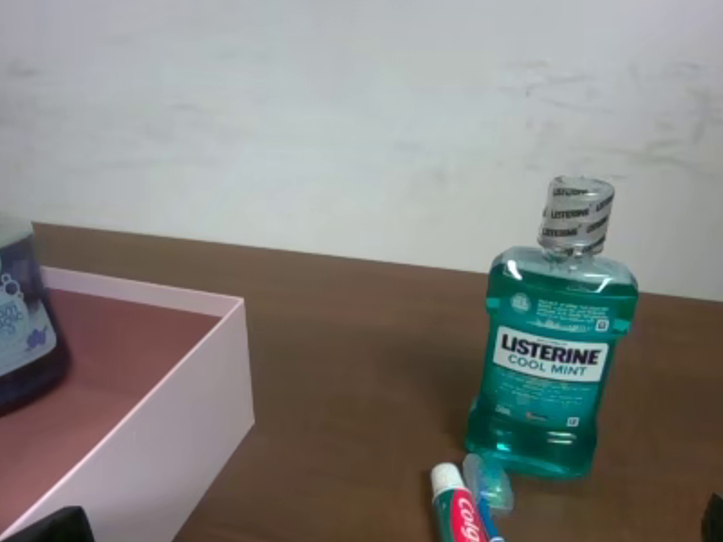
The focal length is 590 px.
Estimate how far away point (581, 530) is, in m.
0.322
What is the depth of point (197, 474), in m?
0.320
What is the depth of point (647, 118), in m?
0.525
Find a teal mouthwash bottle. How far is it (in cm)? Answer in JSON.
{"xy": [564, 291], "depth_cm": 29.7}
